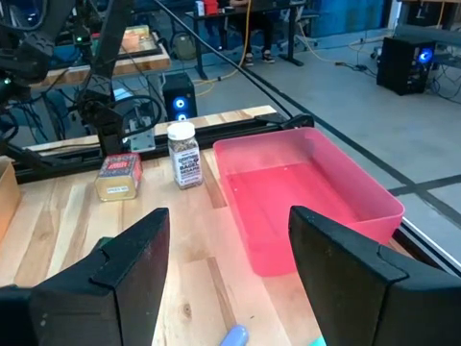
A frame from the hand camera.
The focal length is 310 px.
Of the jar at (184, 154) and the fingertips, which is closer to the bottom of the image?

the fingertips

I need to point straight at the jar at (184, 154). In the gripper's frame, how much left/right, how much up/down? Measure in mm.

50 mm to the left; 97 mm down

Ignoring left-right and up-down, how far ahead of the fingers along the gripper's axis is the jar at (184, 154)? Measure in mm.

approximately 405 mm

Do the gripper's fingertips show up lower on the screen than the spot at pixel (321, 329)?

no

